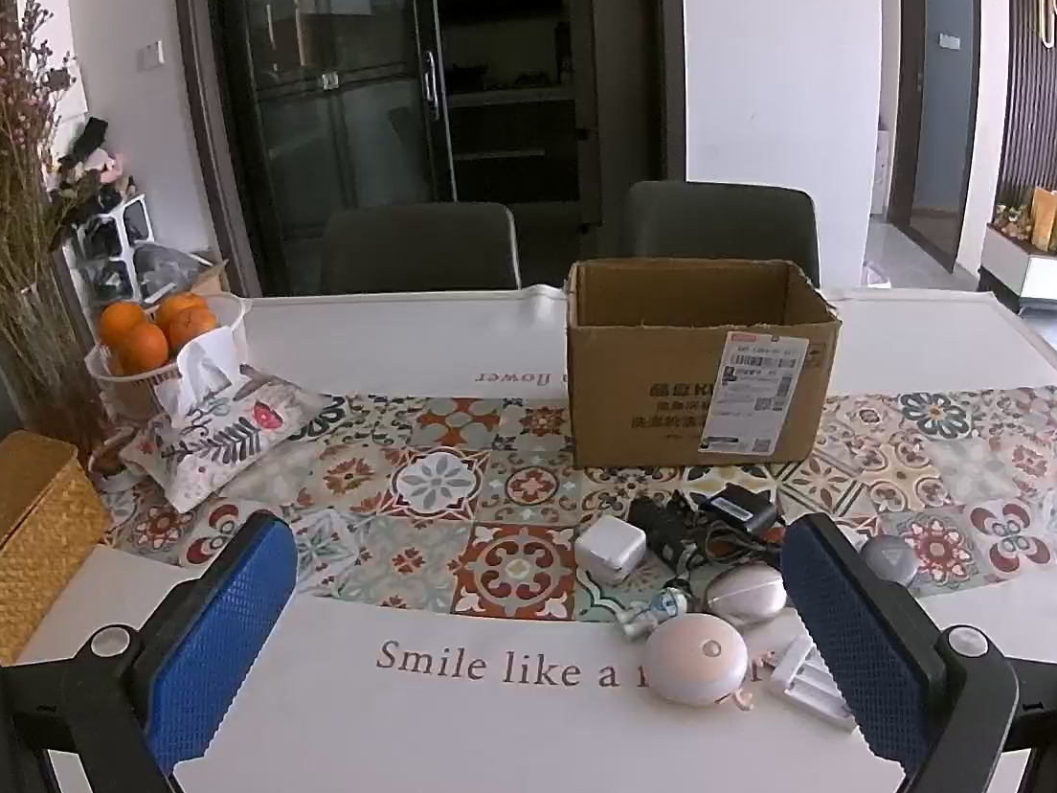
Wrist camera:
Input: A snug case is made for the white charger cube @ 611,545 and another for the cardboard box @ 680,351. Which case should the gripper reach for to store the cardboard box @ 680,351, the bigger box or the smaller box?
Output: The bigger box
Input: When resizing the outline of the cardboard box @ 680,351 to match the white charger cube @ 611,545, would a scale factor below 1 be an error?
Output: No
